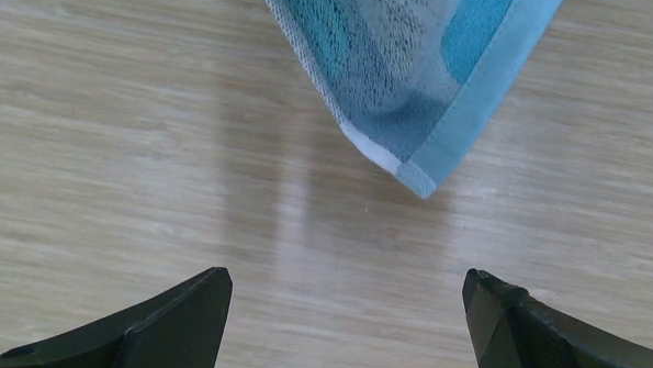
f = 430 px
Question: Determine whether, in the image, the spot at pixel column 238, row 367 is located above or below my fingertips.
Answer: below

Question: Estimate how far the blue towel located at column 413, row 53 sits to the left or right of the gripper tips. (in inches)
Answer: 1.0 in to the right

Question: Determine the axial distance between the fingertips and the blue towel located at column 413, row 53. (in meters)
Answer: 0.070 m

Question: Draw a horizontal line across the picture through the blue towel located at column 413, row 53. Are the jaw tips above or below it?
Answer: below

